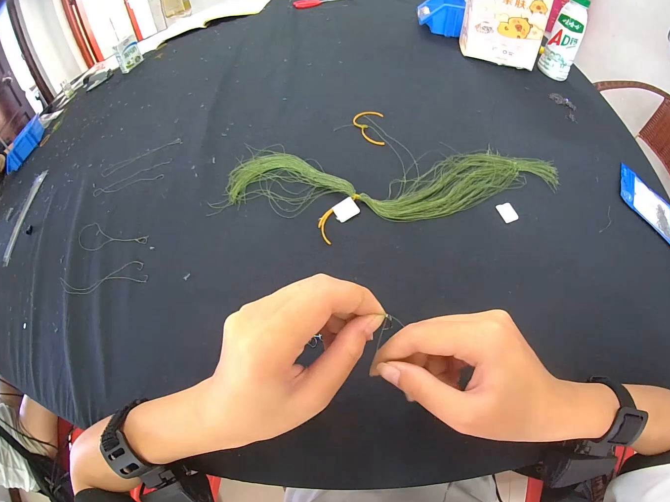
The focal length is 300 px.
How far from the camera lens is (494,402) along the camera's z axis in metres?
0.118

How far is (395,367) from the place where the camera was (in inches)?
6.01

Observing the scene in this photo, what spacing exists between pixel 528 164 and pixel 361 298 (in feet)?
0.927

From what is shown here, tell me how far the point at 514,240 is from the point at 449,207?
0.071 meters

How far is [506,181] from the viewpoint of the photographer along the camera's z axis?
0.281m

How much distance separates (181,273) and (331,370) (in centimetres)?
18.8

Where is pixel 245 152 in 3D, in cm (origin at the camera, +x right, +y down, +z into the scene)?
(-10.4, -11.2, 32.5)

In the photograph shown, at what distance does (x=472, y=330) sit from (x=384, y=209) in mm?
157

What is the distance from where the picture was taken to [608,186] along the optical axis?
269 millimetres

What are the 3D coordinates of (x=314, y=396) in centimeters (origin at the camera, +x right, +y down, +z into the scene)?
(-1.2, 7.1, 13.7)

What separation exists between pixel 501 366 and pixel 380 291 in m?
0.123

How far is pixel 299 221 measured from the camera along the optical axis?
10.70 inches

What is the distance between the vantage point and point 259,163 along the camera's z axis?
0.312 metres

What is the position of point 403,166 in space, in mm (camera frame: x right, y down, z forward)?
(67, -87, 295)

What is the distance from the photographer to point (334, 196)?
282 millimetres

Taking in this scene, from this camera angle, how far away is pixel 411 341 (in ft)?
0.497

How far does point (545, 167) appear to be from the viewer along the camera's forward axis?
28.4 cm

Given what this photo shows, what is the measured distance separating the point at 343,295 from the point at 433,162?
0.721ft
